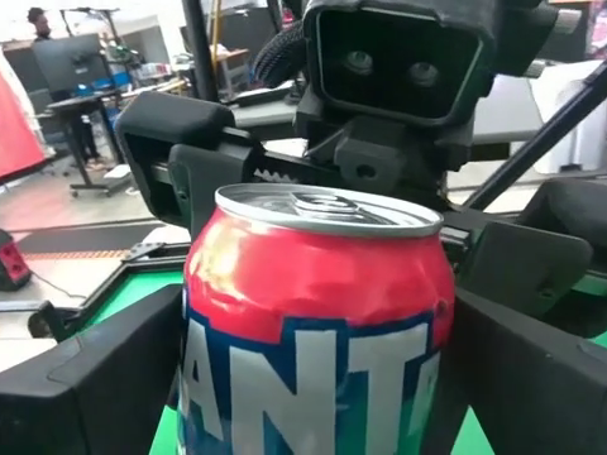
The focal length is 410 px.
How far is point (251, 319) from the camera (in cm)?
7.4
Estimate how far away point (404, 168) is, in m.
0.134
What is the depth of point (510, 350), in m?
0.078
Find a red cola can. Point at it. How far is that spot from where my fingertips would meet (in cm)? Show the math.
Where the fingertips would meet: at (313, 302), depth ~ 11.0 cm
Red cola can: at (320, 282), depth ~ 7.3 cm
Forward = object depth - fingertip depth = 7.3 - 11.0 = -3.7 cm
Right of the fingertips ~ -0.2 cm
Down from the fingertips ~ -1.0 cm
Total distance = sqrt(forward**2 + right**2 + down**2) = sqrt((-3.7)**2 + (-0.2)**2 + (-1.0)**2) = 3.8 cm
